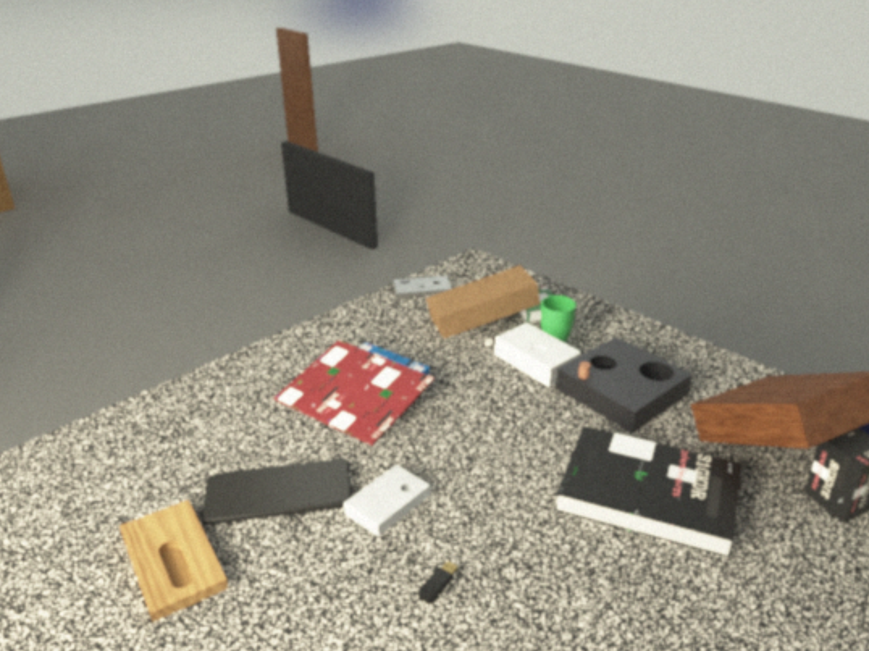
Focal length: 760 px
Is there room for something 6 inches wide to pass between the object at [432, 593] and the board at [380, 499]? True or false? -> False
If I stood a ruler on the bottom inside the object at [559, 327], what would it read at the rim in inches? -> 2 inches
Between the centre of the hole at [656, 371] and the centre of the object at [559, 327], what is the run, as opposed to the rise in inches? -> 7 inches
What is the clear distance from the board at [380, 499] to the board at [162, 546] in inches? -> 5 inches
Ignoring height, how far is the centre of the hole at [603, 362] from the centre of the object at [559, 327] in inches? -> 4 inches
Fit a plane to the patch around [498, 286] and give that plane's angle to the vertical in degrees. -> 79°
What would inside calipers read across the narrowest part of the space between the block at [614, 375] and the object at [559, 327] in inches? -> 2 inches
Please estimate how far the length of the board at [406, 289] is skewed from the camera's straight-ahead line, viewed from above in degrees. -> 82°
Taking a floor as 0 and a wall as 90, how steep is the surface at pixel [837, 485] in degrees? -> 90°
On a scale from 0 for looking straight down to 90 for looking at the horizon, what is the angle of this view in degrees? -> 59°
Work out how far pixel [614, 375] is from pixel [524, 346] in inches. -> 5 inches
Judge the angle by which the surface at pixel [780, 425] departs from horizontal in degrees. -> 90°
